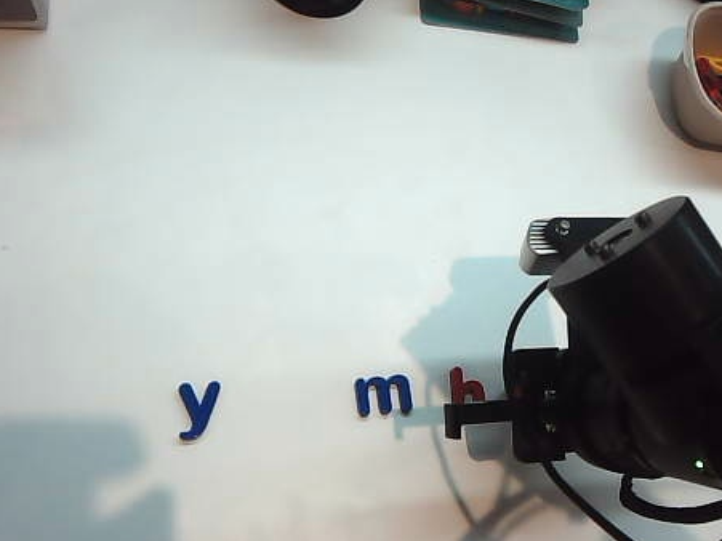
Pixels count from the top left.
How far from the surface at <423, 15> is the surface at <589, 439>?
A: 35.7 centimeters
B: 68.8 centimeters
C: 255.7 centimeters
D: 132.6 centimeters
A
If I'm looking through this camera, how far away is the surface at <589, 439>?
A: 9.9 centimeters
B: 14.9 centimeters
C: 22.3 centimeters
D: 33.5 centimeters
D
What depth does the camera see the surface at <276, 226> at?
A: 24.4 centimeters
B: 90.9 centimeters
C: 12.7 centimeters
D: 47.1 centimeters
D
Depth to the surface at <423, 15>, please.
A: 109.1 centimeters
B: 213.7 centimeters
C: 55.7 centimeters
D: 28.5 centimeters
C
